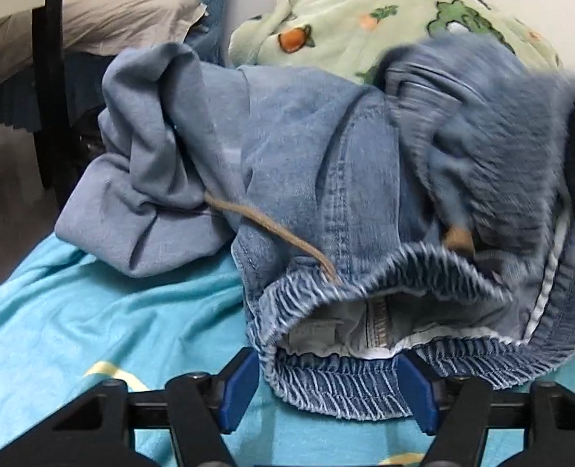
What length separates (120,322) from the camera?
0.21m

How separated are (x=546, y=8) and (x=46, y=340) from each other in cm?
133.3

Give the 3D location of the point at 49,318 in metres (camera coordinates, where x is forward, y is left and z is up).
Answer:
(0.213, 0.157, -0.051)

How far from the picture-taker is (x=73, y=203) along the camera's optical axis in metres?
0.22

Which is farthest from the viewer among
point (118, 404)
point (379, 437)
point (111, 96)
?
point (111, 96)

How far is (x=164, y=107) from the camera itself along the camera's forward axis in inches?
8.93

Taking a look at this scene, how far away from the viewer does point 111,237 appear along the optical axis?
215 millimetres

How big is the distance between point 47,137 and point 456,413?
31.22 inches

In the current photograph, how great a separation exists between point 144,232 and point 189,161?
59mm

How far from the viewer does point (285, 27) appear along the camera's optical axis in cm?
56.2

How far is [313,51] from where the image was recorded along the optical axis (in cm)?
55.1

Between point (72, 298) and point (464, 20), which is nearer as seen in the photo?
point (72, 298)

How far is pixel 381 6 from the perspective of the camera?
0.57m

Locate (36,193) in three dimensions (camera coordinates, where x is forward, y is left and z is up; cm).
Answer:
(96.8, 74.7, 13.4)

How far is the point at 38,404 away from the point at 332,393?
16.5 centimetres

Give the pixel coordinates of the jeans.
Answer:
(373, 201)

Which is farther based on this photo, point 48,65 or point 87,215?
point 48,65

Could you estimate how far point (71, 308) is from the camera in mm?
223
